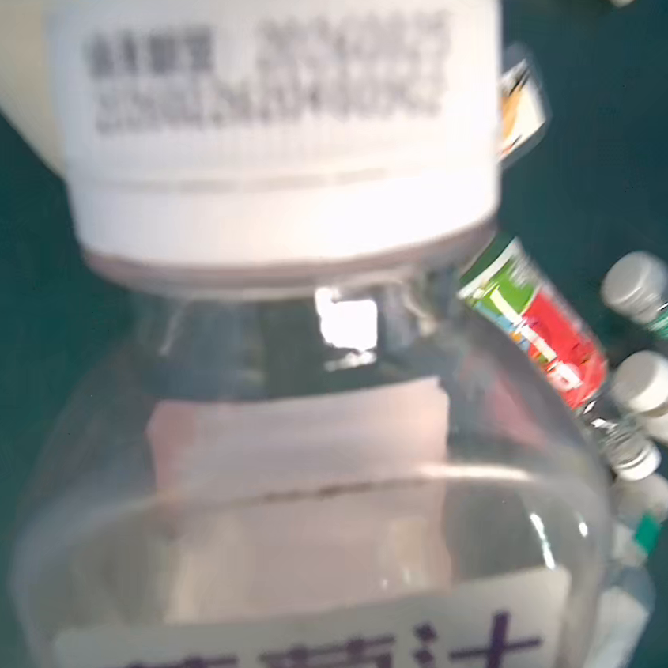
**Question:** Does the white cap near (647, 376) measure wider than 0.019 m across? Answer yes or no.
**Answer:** Yes.

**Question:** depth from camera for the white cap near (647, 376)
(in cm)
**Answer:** The camera sees the white cap near (647, 376) at a depth of 38.9 cm.

